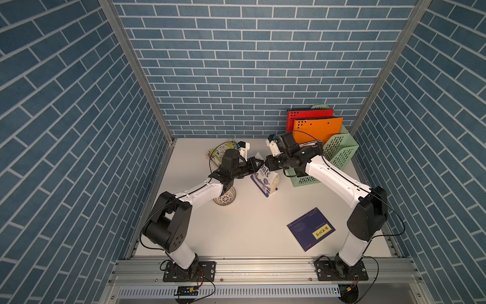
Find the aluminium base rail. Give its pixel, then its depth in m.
(230, 272), 0.762 m
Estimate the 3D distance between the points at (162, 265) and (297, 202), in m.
0.691
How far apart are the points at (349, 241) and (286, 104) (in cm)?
74.6
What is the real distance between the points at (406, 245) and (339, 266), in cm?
40.0
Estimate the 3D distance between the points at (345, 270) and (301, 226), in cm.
24.0
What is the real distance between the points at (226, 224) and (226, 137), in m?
0.597
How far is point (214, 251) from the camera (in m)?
0.788
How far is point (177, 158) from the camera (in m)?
1.128
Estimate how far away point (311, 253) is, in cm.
81.4
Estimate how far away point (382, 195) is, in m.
0.475
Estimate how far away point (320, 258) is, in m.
0.761
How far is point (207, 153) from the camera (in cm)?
109.9
